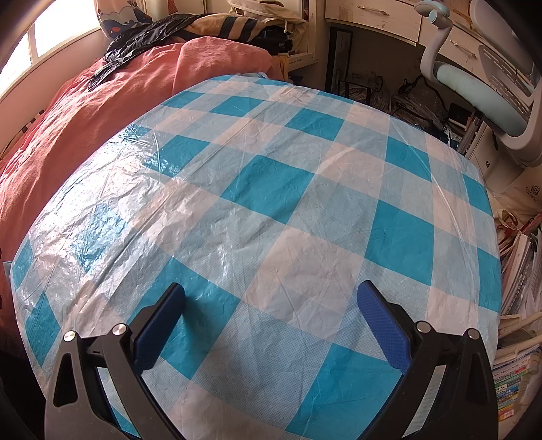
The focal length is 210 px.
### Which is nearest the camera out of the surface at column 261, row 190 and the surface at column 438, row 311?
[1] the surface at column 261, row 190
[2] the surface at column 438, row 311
2

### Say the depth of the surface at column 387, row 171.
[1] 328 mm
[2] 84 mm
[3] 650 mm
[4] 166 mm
4

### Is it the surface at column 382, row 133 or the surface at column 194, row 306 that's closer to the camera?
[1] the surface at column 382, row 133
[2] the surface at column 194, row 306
2

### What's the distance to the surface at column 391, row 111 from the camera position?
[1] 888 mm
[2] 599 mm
1

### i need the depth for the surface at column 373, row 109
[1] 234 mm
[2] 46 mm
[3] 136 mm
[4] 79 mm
1

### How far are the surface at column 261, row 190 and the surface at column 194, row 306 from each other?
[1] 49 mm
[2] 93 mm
2

